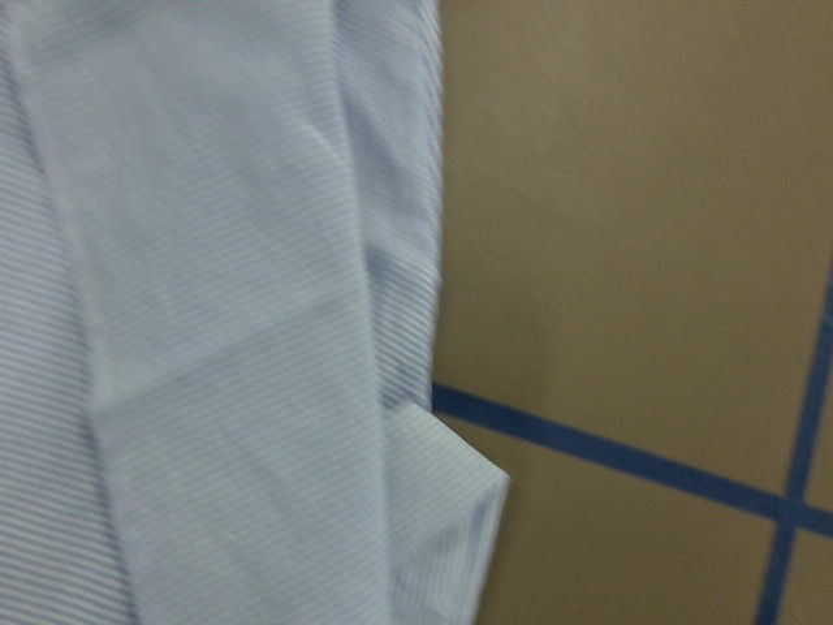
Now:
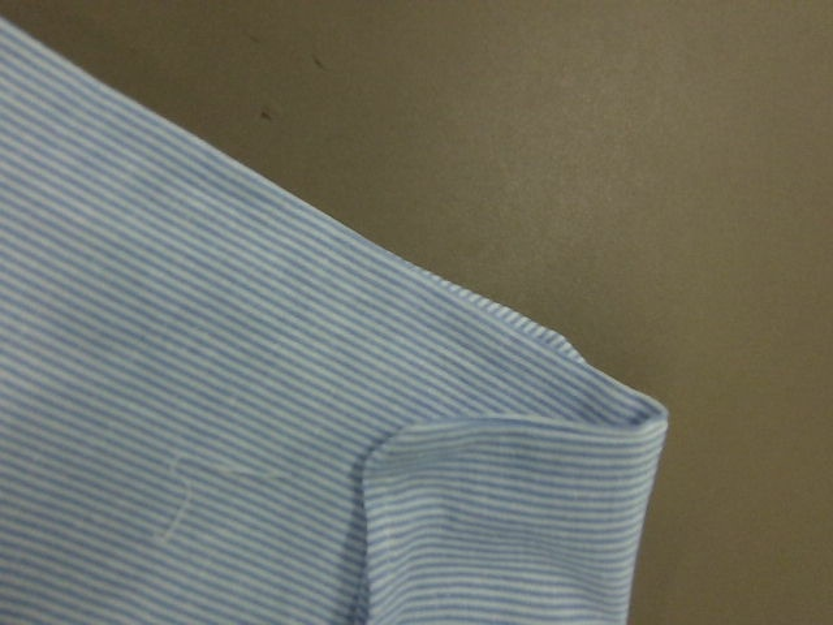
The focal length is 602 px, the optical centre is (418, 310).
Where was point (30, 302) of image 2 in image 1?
out of view
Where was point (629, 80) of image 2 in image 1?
out of view
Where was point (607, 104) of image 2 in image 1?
out of view
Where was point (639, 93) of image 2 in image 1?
out of view
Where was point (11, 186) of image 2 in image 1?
out of view
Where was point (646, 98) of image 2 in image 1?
out of view
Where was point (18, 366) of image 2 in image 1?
out of view
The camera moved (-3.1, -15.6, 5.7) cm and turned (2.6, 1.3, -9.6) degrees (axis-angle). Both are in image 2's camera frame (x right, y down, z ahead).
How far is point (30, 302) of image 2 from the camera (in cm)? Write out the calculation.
Match in image 1: out of view, so can't triangulate
Estimated depth ≈ 12.9 cm
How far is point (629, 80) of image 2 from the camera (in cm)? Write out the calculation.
Match in image 1: out of view, so can't triangulate
Estimated depth ≈ 18.6 cm
